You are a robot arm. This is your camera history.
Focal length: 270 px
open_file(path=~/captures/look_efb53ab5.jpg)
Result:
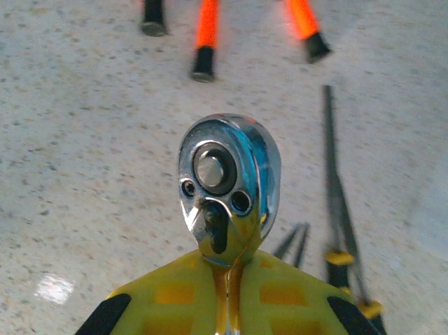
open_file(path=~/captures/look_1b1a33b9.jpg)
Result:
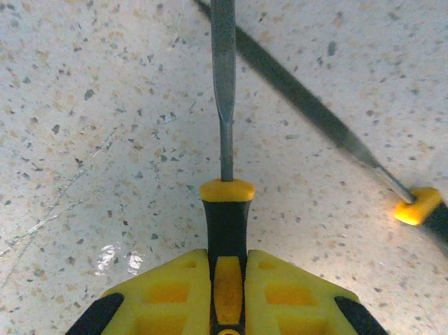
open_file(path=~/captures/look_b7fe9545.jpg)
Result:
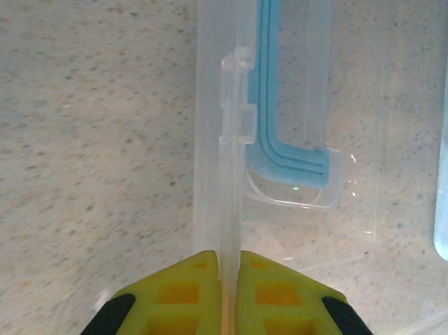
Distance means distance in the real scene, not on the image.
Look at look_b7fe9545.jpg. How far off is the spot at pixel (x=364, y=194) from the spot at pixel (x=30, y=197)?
8.7 in
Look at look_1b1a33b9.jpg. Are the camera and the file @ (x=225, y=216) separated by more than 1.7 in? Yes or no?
yes
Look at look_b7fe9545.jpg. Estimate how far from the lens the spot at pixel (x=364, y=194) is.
7.6 in
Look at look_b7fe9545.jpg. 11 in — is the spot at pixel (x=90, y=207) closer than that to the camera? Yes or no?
yes
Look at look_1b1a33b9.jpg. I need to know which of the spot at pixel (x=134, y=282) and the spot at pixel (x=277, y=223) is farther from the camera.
the spot at pixel (x=277, y=223)
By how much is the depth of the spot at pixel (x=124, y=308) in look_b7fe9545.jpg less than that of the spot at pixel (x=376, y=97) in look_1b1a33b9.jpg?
1.9 in
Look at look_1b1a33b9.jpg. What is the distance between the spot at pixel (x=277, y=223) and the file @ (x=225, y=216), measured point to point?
1.5 in
